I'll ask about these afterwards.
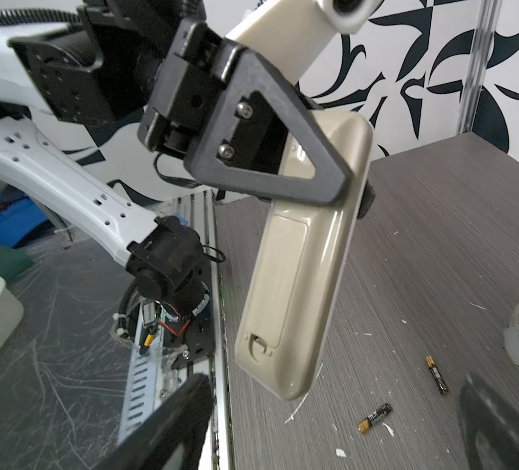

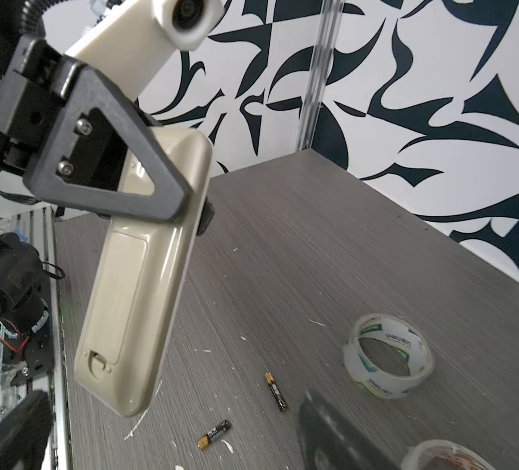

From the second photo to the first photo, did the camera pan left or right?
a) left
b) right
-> a
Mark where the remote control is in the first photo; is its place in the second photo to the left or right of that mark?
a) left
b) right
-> a
